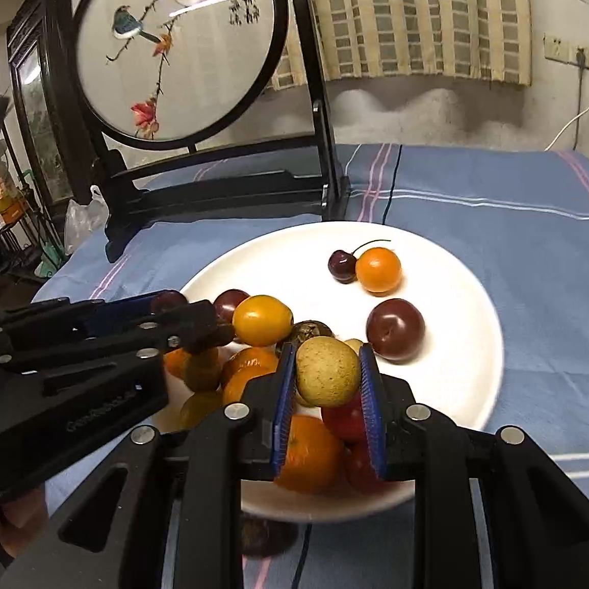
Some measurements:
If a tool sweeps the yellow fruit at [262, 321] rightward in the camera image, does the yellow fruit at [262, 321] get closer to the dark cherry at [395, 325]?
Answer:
yes
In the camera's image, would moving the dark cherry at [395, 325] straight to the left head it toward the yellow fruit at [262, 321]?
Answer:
yes
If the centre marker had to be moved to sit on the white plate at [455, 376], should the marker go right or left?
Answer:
right
